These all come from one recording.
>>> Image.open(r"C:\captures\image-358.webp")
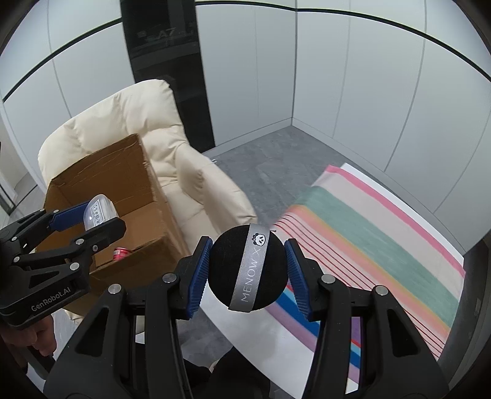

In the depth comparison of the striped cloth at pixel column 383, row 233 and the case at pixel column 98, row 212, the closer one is the case.
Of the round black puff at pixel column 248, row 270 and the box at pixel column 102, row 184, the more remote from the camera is the box.
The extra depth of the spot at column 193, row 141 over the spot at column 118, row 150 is 77.9 cm.
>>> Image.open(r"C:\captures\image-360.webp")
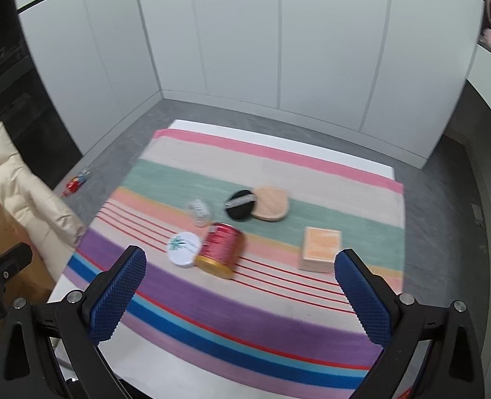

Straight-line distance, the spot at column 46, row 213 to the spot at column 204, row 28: 113.6 cm.
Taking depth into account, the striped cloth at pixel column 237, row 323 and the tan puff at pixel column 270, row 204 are 19.1 cm apart.
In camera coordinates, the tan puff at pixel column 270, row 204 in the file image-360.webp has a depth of 36.5 cm.
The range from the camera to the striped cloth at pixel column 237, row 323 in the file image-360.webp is 27.6 cm.
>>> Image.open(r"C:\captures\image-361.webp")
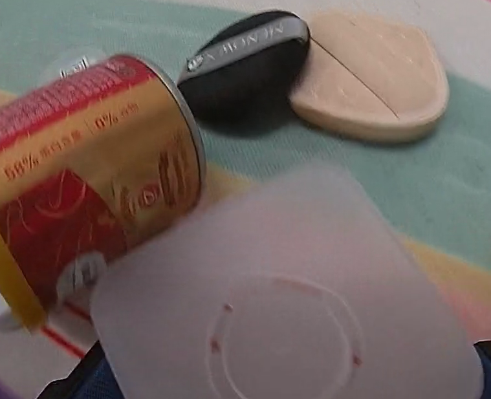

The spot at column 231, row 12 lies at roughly 18.4 cm from the camera.
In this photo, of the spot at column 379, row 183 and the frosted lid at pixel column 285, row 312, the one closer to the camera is the frosted lid at pixel column 285, row 312.
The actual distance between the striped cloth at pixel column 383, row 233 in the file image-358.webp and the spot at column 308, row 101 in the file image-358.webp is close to 124.1 cm.
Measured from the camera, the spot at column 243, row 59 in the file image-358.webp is 94.4 cm away.
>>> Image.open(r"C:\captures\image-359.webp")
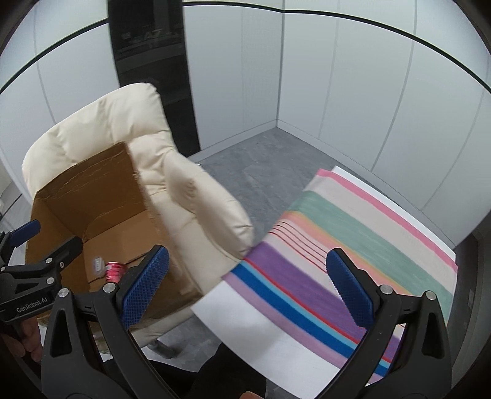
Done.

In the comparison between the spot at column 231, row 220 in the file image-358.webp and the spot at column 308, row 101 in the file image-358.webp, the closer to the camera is the spot at column 231, row 220 in the file image-358.webp.
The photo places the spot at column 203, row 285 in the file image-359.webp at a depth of 36.0 cm.
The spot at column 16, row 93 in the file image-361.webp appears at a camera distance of 17.8 cm.
